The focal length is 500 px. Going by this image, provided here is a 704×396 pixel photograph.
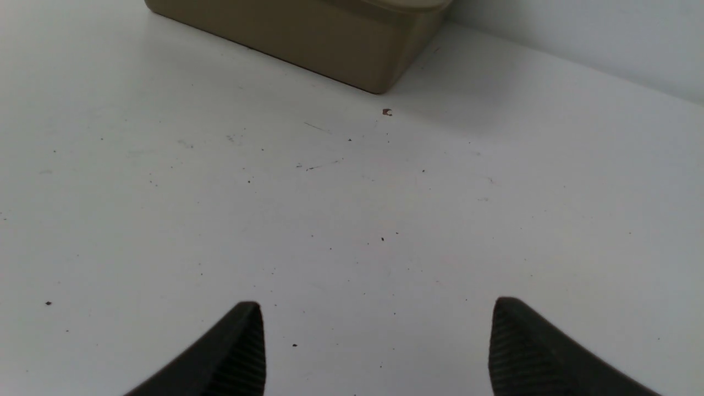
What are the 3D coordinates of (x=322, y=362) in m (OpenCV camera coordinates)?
(-0.019, 0.075, 0.241)

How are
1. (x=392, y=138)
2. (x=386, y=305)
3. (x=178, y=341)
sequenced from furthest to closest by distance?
(x=392, y=138) → (x=386, y=305) → (x=178, y=341)

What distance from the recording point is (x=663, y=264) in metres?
0.325

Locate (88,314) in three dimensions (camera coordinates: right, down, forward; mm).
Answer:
(-132, 52, 242)

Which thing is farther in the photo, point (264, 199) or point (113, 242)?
point (264, 199)

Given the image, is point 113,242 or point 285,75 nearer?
point 113,242

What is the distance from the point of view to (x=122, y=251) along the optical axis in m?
0.270

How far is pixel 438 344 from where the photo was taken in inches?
10.18

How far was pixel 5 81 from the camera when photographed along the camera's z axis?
359 mm

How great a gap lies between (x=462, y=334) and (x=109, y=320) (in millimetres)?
177

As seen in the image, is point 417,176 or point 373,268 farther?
point 417,176

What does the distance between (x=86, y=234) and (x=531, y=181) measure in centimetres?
29.2

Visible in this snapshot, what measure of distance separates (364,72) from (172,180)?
17.7 centimetres

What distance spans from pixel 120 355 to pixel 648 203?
357 millimetres

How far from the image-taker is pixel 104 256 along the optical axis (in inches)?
10.49

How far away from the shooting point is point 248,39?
43.3cm

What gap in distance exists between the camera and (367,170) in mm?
349

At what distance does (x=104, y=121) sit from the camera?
0.343 metres

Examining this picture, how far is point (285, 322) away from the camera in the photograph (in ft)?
0.833

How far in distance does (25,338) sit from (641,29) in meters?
0.540

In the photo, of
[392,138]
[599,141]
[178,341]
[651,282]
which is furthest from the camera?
[599,141]

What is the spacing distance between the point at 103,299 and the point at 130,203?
0.221 ft

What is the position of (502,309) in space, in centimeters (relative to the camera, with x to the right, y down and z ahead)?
(3.0, 2.2, 10.8)
